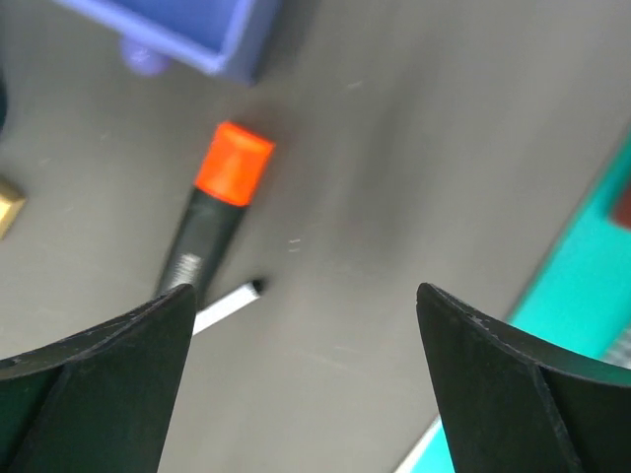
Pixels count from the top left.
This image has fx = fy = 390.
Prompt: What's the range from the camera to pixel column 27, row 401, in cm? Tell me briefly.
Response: Pixel column 27, row 401 sits 6.1 centimeters from the camera.

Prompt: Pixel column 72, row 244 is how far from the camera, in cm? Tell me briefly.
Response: Seen from the camera, pixel column 72, row 244 lies at a depth of 20.9 centimeters.

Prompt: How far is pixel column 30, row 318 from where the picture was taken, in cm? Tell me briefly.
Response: Pixel column 30, row 318 sits 22.3 centimeters from the camera.

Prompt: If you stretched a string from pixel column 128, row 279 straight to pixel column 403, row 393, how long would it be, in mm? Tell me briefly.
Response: Taking depth into account, pixel column 128, row 279 and pixel column 403, row 393 are 176 millimeters apart.

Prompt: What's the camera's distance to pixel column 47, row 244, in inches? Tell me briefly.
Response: The depth of pixel column 47, row 244 is 8.2 inches.

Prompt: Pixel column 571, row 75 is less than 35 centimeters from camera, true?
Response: Yes

